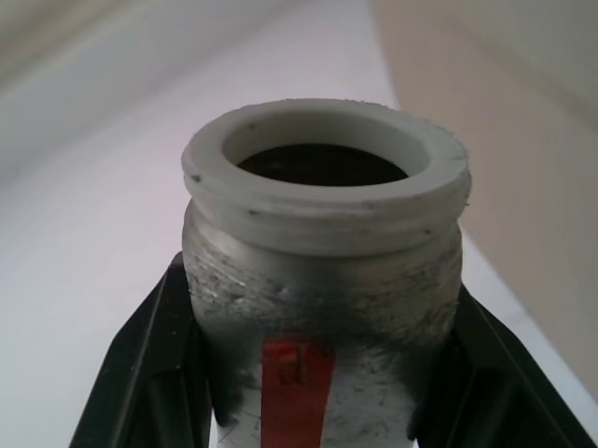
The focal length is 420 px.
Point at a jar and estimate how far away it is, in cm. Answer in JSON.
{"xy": [323, 291], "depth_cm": 5.6}
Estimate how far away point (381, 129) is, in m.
0.067
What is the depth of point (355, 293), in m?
0.056
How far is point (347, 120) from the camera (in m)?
0.068
